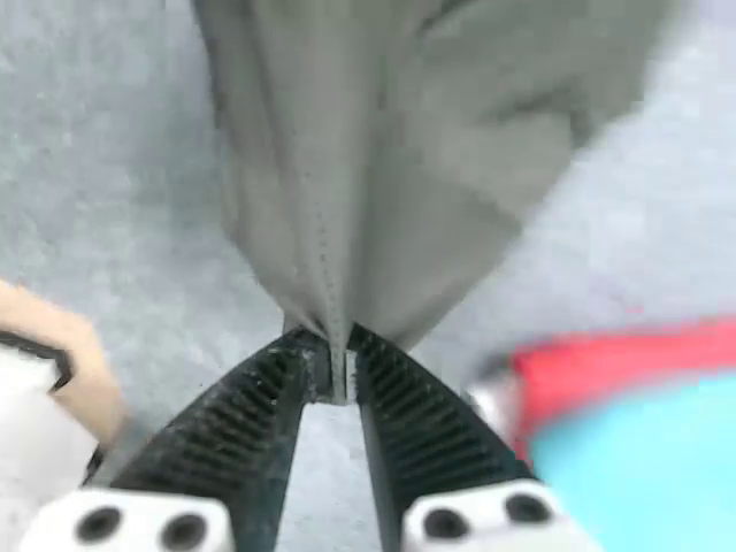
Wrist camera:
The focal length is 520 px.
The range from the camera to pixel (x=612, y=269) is 25 cm.
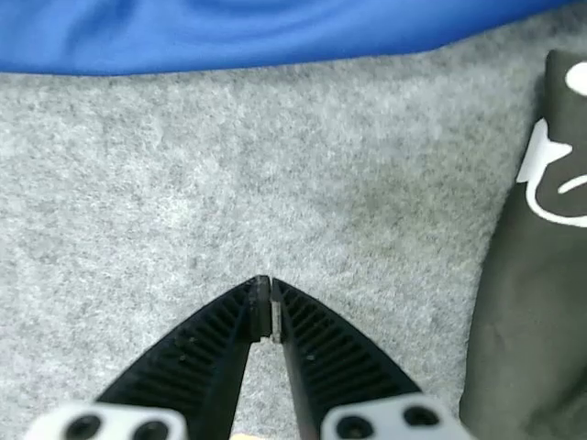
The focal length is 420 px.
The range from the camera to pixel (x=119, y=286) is 18 cm.
